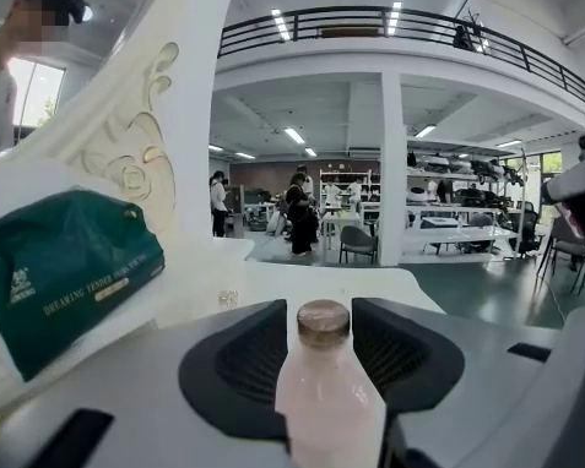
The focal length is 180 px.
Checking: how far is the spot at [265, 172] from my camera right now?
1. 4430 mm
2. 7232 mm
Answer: 1.
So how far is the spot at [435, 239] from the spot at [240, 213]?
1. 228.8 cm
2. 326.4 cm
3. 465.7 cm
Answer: 2.
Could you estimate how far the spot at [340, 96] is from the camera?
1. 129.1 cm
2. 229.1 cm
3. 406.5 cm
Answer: 2.
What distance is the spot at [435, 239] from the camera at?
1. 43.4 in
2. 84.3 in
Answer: 2.
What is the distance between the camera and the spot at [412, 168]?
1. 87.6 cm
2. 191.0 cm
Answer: 2.
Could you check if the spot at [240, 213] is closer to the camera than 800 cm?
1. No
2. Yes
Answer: 2.
